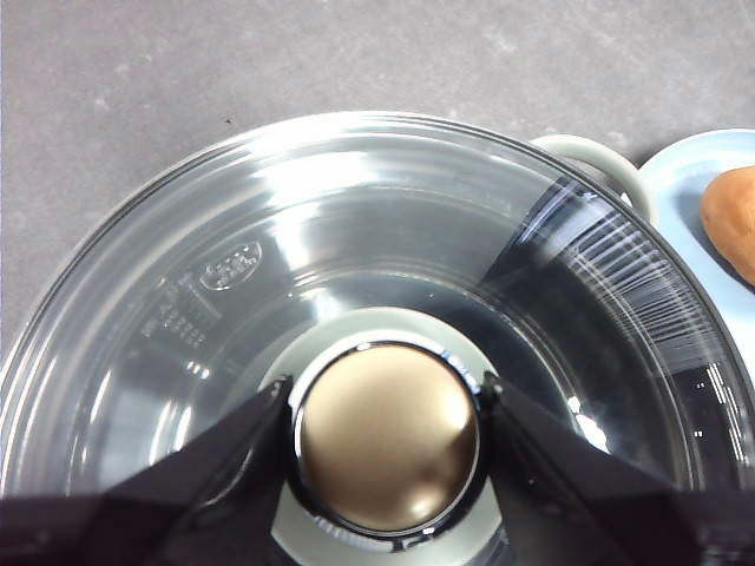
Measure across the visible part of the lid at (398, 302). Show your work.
True span ≈ 20.3 cm
Edge pixels: (41, 306), (706, 299)
Span in pixels = √((706 − 41)² + (306 − 299)²) = 665 px
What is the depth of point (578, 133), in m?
0.374
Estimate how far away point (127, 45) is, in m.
0.391
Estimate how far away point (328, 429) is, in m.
0.106
